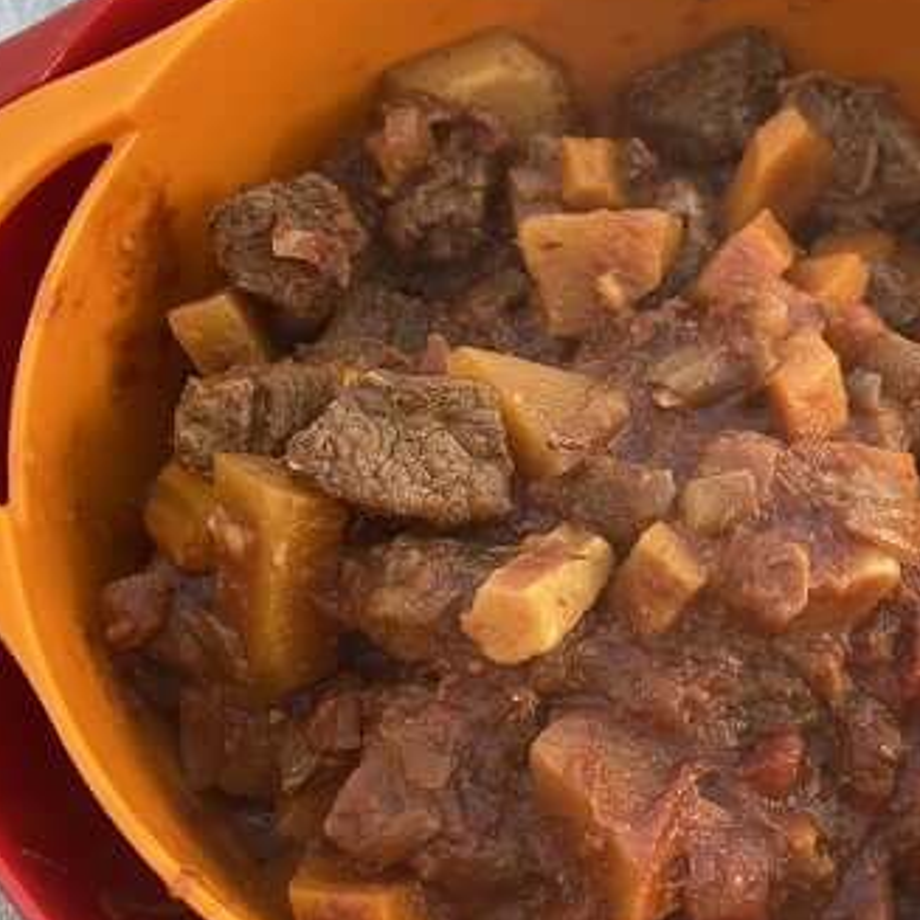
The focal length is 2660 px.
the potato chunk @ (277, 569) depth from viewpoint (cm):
45.0
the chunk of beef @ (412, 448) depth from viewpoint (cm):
44.3
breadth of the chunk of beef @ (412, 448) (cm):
2.3
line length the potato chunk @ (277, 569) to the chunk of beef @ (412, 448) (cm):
3.2
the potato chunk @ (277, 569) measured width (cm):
2.0
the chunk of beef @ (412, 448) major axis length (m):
0.037
